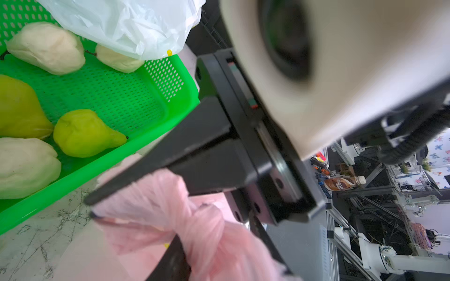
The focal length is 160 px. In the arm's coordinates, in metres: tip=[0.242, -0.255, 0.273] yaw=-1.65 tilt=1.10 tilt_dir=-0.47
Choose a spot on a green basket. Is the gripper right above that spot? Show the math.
Green basket: pixel (141, 101)
Going straight down, the gripper lands at: (133, 227)
Offset right in the picture ~ -0.042 m (measured in the arm's xy plane; from this camera angle, the point appears right of the landing spot)
Offset up in the picture ~ 0.235 m
Picture right, in the arm's axes = (cos(yaw), sin(yaw)) = (cos(-1.65), sin(-1.65)) = (-0.079, -0.997)
Picture up, in the arm's axes = (-sin(yaw), cos(yaw)) = (0.997, -0.079)
Move = offset right * picture right + offset up * picture up = -0.042 * (-0.079, -0.997) + 0.235 * (0.997, -0.079) = (0.238, 0.023) m
Goal = tip + move = (0.242, -0.255) + (0.238, 0.023) = (0.480, -0.232) m
Length of the move = sqrt(0.238**2 + 0.023**2) = 0.239 m
Lined up (within 0.02 m)? 0.239 >= 0.02, so no
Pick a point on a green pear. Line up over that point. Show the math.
Green pear: pixel (83, 136)
Going straight down, the gripper lands at: (133, 227)
Offset right in the picture ~ -0.104 m
Offset up in the picture ~ 0.107 m
Picture right, in the arm's axes = (cos(yaw), sin(yaw)) = (cos(-1.65), sin(-1.65)) = (-0.079, -0.997)
Picture up, in the arm's axes = (-sin(yaw), cos(yaw)) = (0.997, -0.079)
Move = offset right * picture right + offset up * picture up = -0.104 * (-0.079, -0.997) + 0.107 * (0.997, -0.079) = (0.115, 0.095) m
Goal = tip + move = (0.242, -0.255) + (0.115, 0.095) = (0.357, -0.160) m
Length of the move = sqrt(0.115**2 + 0.095**2) = 0.149 m
Lined up already (within 0.02 m)? 0.149 >= 0.02, so no
